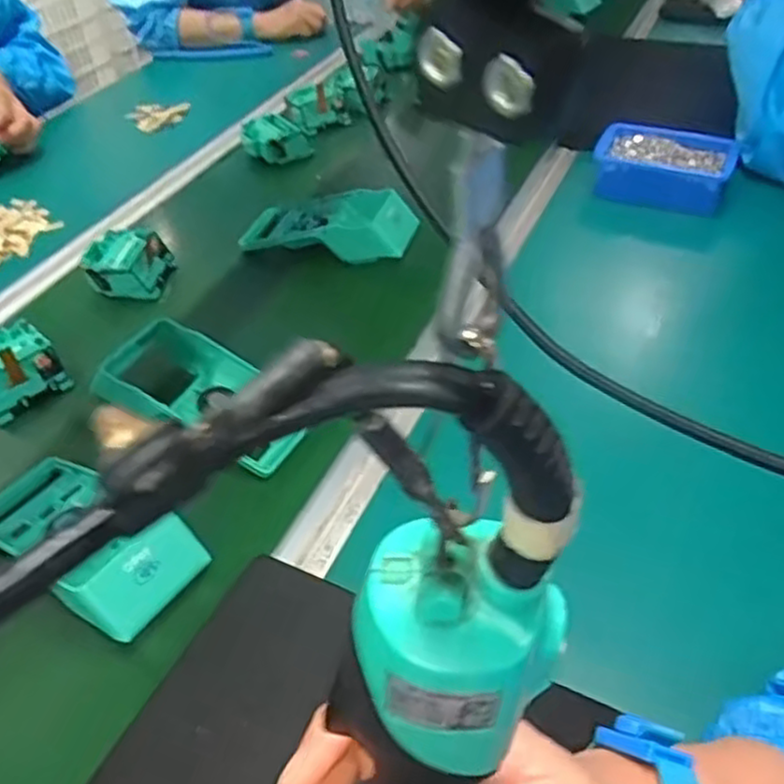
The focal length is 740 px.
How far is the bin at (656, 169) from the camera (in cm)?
84.9
